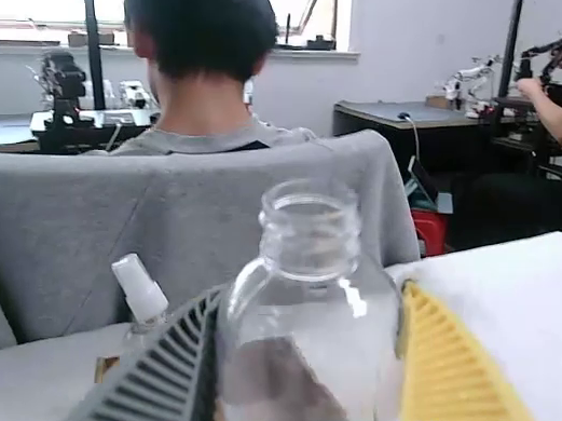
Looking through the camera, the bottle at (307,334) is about 10.2 cm away.
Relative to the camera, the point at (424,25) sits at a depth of 290.8 cm.
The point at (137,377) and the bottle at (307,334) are 3.4 cm apart.
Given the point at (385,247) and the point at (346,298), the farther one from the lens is the point at (385,247).
